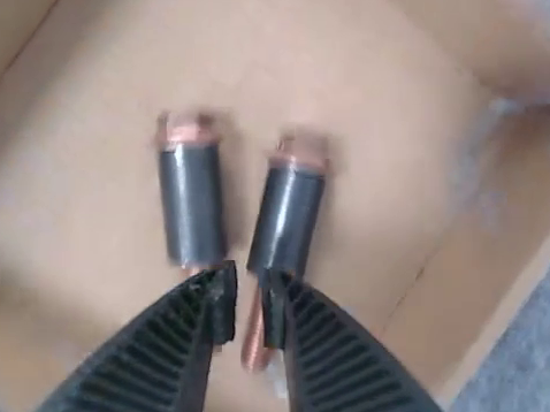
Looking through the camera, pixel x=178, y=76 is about 7 inches away.
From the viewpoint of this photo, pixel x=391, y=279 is 8 inches away.
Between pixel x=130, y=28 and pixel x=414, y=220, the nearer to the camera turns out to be pixel x=130, y=28.
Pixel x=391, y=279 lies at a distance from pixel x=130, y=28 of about 5 inches.
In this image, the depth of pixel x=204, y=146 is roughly 7 inches.
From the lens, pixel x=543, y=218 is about 7 inches away.
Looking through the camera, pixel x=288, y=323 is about 4 inches away.
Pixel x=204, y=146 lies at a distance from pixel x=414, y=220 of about 3 inches.
